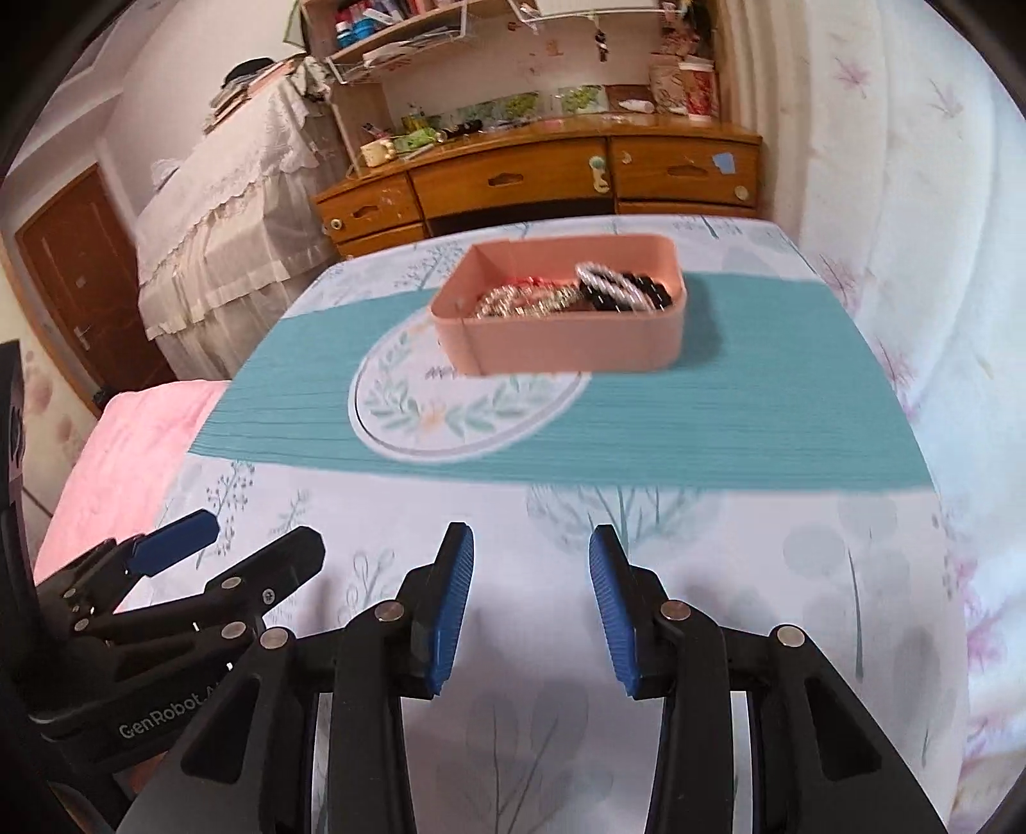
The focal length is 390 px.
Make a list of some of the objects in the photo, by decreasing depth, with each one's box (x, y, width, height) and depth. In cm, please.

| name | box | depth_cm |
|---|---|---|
| yellow mug | [360, 139, 37, 28] | 87.4 |
| wooden desk | [315, 114, 446, 143] | 68.9 |
| silver beaded bracelet | [575, 262, 80, 50] | 25.1 |
| pink plastic box | [430, 234, 257, 142] | 24.1 |

